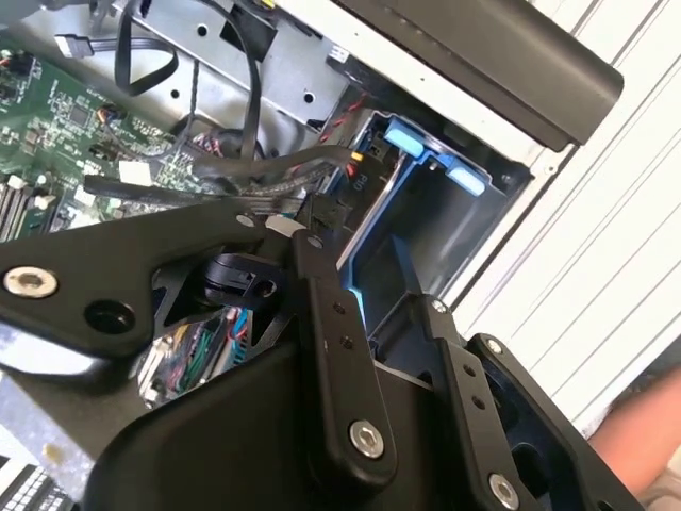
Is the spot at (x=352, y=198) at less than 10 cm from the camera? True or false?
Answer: false
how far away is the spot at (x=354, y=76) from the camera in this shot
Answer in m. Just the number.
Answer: 0.178
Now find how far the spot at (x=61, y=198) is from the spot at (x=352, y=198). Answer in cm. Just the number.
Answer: 25.2
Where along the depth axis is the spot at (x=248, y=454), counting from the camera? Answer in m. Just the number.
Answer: 0.061
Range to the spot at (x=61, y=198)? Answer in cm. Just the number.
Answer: 31.3
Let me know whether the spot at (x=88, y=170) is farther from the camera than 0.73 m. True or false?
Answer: false
